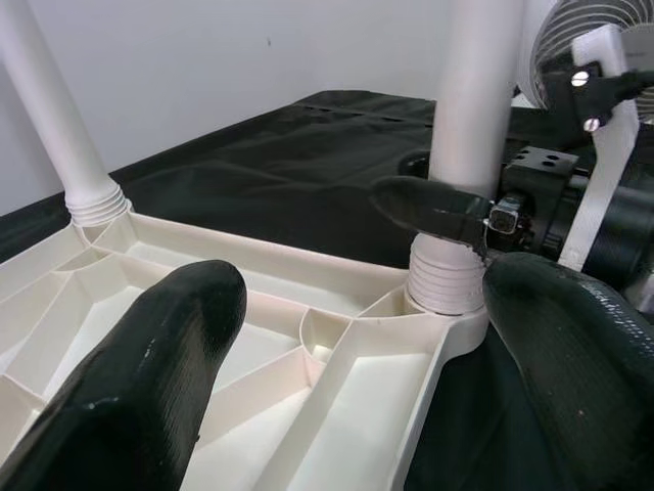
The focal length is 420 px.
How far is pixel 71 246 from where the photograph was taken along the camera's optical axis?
347mm

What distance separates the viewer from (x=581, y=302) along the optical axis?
0.232 ft

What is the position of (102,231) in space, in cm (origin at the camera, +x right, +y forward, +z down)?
(-19.5, 35.2, -1.1)

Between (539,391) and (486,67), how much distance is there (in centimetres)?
14.5

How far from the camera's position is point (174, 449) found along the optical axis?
65 millimetres

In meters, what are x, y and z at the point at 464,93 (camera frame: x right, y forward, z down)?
(0.060, 0.183, -0.067)

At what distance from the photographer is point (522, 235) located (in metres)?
0.180

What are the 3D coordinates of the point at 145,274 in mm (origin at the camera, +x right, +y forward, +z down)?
(-143, 319, 23)

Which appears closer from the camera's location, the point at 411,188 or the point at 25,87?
the point at 411,188

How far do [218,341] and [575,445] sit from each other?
0.067 meters

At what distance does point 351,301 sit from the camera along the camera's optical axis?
27.4cm

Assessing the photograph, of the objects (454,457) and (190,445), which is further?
(454,457)

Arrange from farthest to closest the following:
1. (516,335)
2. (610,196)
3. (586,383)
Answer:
(610,196) → (516,335) → (586,383)

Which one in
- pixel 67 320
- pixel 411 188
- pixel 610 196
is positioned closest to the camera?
pixel 610 196

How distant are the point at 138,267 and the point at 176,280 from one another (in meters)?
0.271

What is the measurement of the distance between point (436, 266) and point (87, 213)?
0.954 feet

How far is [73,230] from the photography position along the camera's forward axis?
1.145ft

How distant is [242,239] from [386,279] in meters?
0.117

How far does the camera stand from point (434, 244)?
220mm

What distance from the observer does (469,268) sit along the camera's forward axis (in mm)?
216

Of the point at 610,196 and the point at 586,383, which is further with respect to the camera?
the point at 610,196

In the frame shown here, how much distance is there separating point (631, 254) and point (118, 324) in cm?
17.2

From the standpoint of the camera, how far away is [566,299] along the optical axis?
2.89 inches
